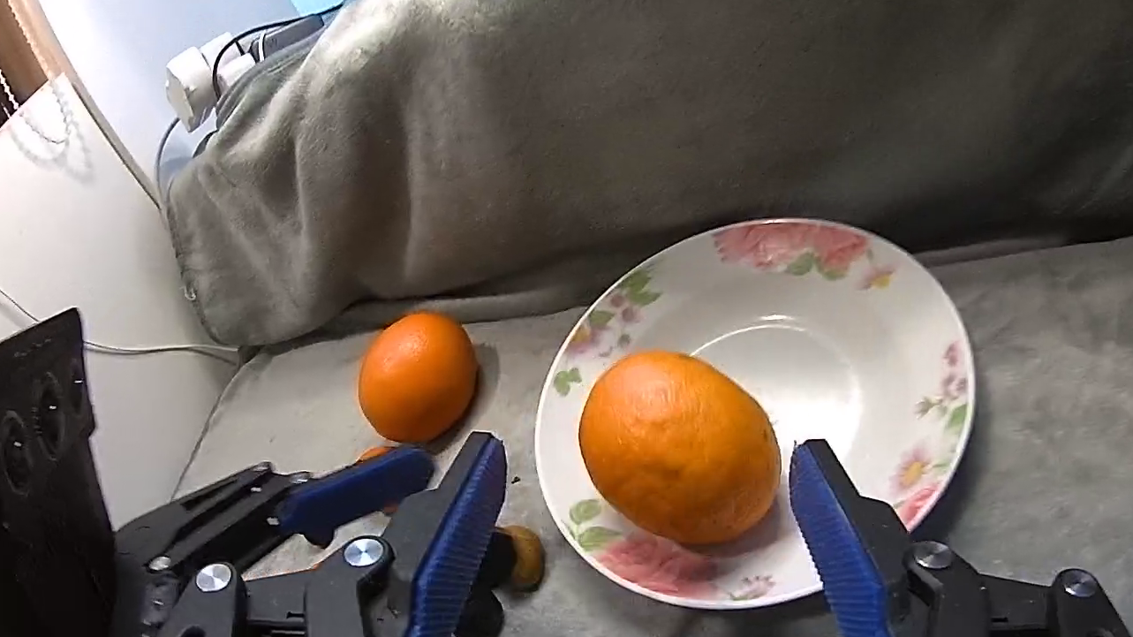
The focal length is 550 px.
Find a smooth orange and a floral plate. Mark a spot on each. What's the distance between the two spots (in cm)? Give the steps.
Smooth orange: at (680, 452), depth ≈ 15.1 cm
Floral plate: at (827, 321), depth ≈ 23.1 cm
Gap across the image ≈ 7.9 cm
Depth gap = 23.1 - 15.1 = 8.0 cm
Total distance = √(gap across the image² + depth gap²) = √(7.9² + 8.0²) = 11.2 cm
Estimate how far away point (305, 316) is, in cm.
37.6
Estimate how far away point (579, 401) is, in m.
0.240
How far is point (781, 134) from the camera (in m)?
0.219
